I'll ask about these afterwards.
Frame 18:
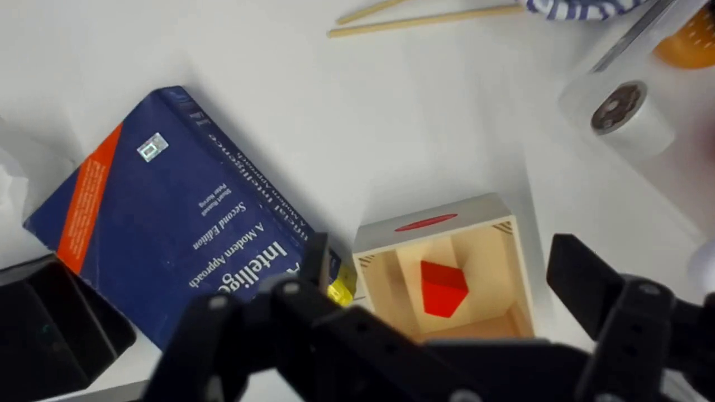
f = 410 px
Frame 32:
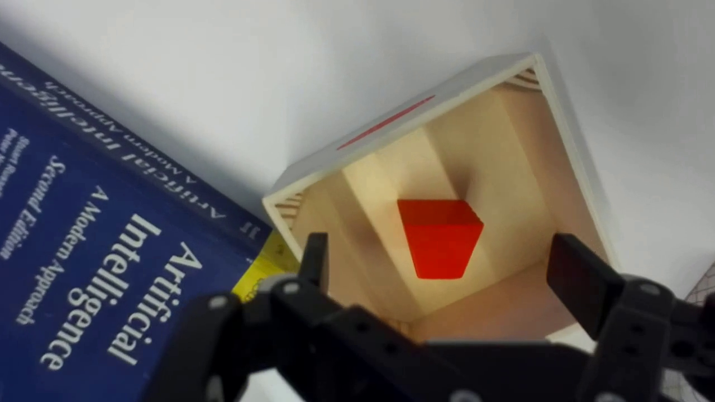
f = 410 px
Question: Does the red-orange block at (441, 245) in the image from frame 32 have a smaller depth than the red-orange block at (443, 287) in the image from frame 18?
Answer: Yes

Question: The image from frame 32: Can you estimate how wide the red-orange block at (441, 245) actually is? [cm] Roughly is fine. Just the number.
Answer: 4

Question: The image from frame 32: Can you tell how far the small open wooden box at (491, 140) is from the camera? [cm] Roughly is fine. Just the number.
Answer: 23

